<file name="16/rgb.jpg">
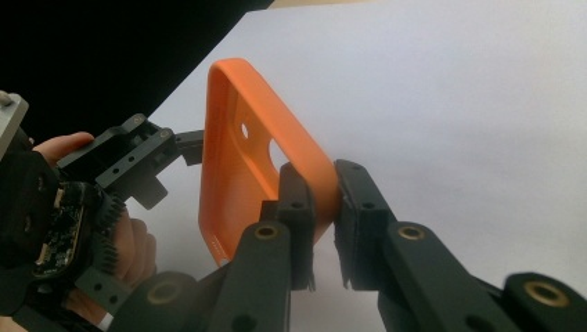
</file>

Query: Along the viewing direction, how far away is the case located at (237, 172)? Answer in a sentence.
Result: Along the camera's viewing axis, the case located at (237, 172) is 14.8 cm out.
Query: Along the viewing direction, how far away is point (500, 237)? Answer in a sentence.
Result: From the viewpoint of this photo, point (500, 237) is 18.4 cm away.
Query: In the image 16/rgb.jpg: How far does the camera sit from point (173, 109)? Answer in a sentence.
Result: The z-distance from the camera to point (173, 109) is 46.6 cm.
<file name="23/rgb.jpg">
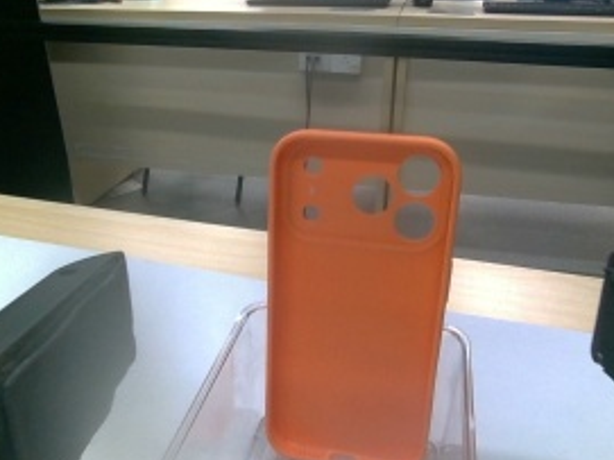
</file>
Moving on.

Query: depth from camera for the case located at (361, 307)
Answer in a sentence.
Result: The depth of the case located at (361, 307) is 21.3 cm.
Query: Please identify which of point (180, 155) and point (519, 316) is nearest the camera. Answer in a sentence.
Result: Of point (180, 155) and point (519, 316), the shallower in depth is point (519, 316).
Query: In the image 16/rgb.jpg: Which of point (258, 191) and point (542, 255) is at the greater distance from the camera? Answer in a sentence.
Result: As for point (258, 191) and point (542, 255), the farther away is point (542, 255).
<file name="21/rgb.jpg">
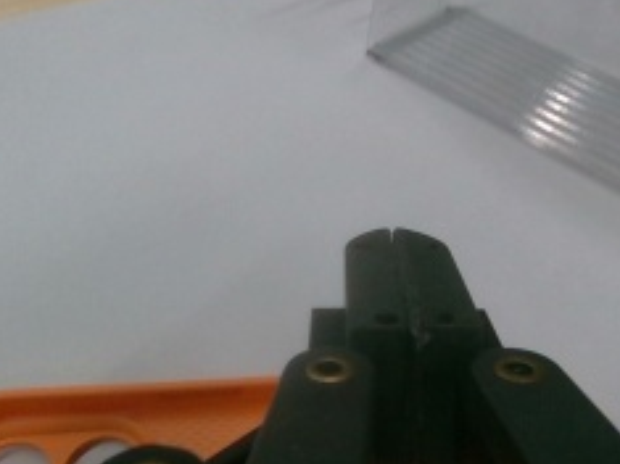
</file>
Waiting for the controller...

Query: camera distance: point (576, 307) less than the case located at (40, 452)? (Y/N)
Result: N
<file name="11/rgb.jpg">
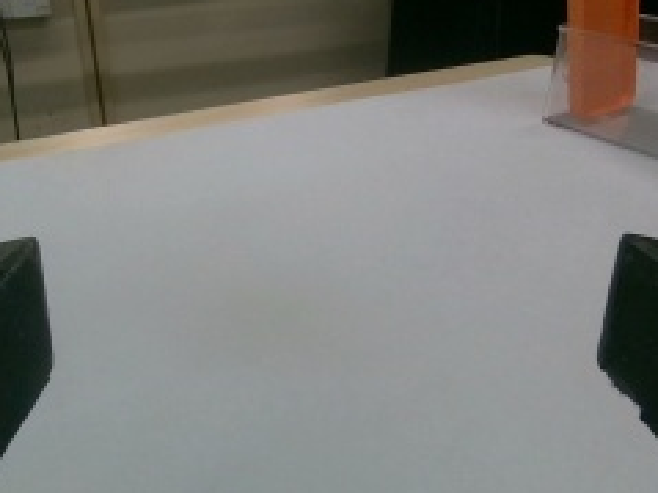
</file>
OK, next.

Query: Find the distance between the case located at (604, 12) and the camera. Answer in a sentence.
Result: In this image, the depth of the case located at (604, 12) is roughly 46.7 cm.
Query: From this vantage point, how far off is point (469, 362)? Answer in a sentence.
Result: Point (469, 362) sits 24.4 cm from the camera.
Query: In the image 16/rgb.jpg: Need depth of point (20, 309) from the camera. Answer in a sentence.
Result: Along the camera's viewing axis, point (20, 309) is 13.0 cm out.
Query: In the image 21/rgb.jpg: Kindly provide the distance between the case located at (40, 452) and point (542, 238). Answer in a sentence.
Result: Taking depth into account, the case located at (40, 452) and point (542, 238) are 17.3 cm apart.
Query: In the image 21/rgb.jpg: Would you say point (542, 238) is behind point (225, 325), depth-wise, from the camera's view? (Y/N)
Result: Y
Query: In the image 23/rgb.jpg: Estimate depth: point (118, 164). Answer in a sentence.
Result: The distance from the camera to point (118, 164) is 166.3 cm.
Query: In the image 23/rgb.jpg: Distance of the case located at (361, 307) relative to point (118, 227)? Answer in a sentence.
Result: Going straight from point (118, 227) to the case located at (361, 307) covers 34.5 cm.
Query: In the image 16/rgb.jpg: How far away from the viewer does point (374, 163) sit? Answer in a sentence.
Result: In camera coordinates, point (374, 163) has a depth of 25.4 cm.
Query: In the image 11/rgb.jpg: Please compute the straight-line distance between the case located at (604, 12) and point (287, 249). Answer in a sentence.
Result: A string stretched from the case located at (604, 12) to point (287, 249) would measure 33.1 cm.
